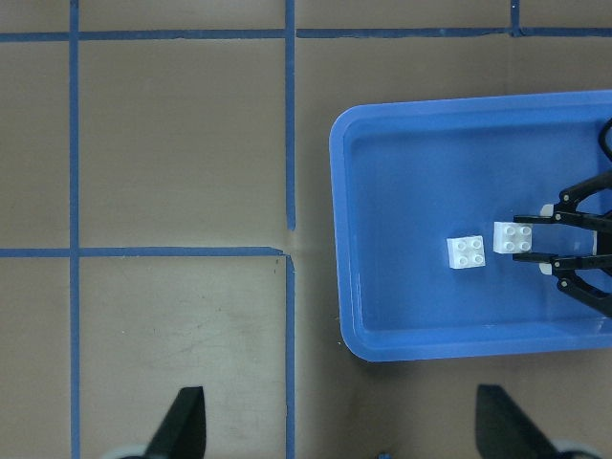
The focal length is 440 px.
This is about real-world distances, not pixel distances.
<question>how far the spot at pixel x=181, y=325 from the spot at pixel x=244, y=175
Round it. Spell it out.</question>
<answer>eighteen centimetres</answer>
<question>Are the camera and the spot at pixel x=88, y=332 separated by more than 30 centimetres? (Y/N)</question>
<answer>Y</answer>
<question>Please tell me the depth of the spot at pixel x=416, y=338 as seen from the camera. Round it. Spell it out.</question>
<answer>forty-seven centimetres</answer>
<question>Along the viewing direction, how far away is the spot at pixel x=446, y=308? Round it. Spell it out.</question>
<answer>forty-nine centimetres</answer>
